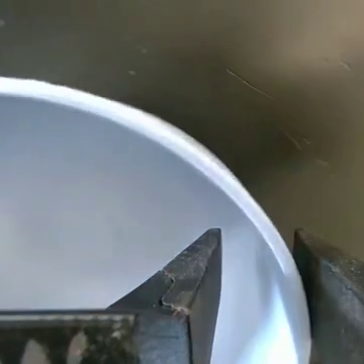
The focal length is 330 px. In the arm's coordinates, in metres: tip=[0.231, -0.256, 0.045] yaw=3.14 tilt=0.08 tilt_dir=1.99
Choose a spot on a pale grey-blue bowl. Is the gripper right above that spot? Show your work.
Pale grey-blue bowl: at (55, 203)
Going straight down, the gripper lands at: (245, 179)
Error right in the image ~ -0.078 m
Error up in the image ~ 0.004 m
Image right, in the arm's axes = (cos(yaw), sin(yaw)) = (cos(3.14), sin(3.14)) = (-1.000, 0.002)
Image up, in the arm's axes = (-sin(yaw), cos(yaw)) = (-0.002, -1.000)
Move = error right * image right + error up * image up = -0.078 * (-1.000, 0.002) + 0.004 * (-0.002, -1.000) = (0.078, -0.004) m
Goal = tip + move = (0.231, -0.256) + (0.078, -0.004) = (0.309, -0.260) m
Length of the move = sqrt(0.078**2 + (-0.004)**2) = 0.078 m
Lined up (within 0.02 m)? 0.078 >= 0.02, so no
